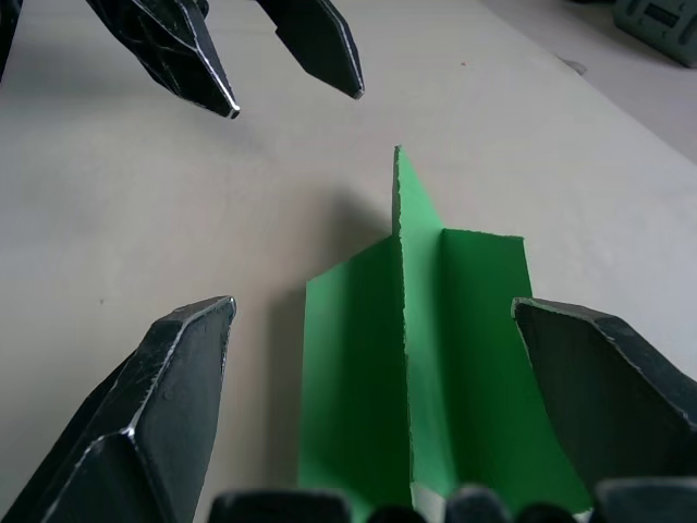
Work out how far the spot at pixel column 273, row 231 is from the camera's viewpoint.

0.180 metres, roughly.

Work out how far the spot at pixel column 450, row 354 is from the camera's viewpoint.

0.137 metres, roughly.

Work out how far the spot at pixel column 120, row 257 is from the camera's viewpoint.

0.159 metres, roughly.

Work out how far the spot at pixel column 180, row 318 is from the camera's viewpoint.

0.078 metres, roughly.

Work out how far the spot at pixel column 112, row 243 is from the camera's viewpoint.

0.163 metres, roughly.

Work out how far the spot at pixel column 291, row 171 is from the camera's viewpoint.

0.208 metres, roughly.

